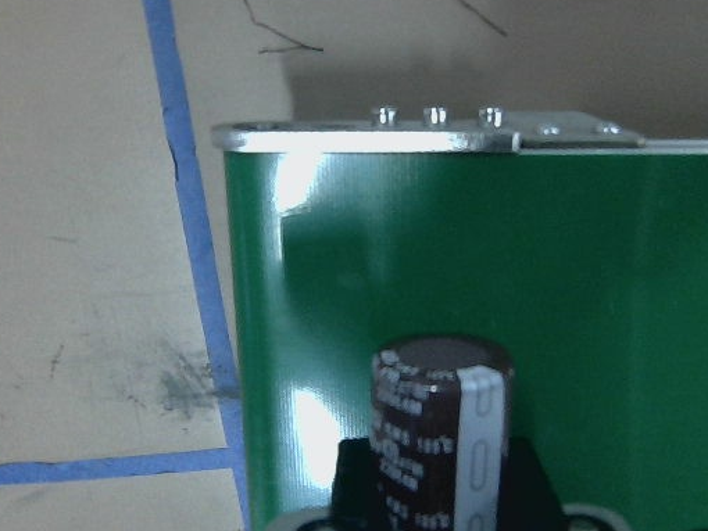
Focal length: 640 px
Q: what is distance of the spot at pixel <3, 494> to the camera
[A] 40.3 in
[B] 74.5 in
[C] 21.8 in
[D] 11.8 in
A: [D]
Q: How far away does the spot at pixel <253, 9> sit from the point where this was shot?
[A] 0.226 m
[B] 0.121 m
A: [A]
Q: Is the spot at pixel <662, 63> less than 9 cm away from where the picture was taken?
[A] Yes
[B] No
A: [B]
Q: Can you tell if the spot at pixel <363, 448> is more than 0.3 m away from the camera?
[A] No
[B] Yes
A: [A]
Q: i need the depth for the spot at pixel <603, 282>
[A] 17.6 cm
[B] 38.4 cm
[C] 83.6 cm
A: [A]
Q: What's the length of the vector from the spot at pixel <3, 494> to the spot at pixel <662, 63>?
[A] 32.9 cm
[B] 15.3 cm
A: [A]
